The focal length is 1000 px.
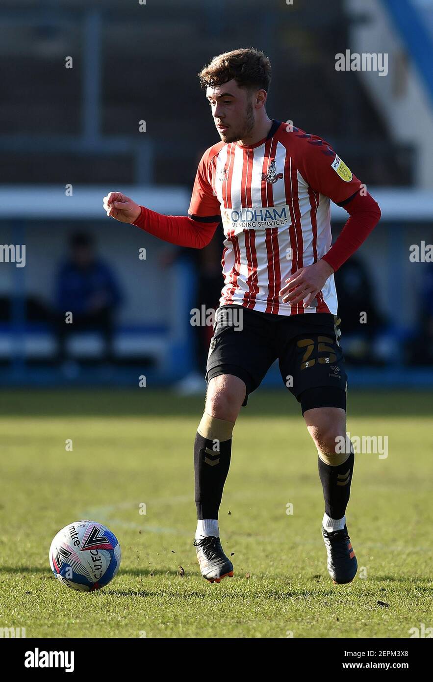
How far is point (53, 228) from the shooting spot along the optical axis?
16.7m

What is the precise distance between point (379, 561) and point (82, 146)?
15.4 m

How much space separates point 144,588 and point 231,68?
83.4 inches

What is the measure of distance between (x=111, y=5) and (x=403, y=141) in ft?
23.9

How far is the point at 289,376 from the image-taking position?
4.18 metres

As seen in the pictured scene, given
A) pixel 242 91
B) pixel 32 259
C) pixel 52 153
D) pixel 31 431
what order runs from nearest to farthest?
pixel 242 91 → pixel 31 431 → pixel 32 259 → pixel 52 153

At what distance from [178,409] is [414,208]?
6132 millimetres

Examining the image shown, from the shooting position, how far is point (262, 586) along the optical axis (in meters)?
4.01

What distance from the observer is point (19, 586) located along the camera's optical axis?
13.1 feet

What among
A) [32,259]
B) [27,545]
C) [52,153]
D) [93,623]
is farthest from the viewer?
[52,153]

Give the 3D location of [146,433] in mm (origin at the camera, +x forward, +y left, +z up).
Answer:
(9602, 673, -892)

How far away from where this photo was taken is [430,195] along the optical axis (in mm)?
15828

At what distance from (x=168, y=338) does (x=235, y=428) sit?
5.99 metres

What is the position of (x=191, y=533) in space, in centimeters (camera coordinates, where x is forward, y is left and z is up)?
(523, 13, -100)

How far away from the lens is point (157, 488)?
6688mm

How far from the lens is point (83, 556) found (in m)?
3.93

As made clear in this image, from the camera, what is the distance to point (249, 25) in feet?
78.1

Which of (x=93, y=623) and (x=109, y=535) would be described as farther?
(x=109, y=535)

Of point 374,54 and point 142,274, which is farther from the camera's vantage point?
point 374,54

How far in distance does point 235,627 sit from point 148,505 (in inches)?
107

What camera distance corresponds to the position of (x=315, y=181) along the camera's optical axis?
4.12 meters

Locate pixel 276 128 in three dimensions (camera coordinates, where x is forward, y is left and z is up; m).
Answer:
(4.25, -0.26, 0.90)

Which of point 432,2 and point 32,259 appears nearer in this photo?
point 32,259
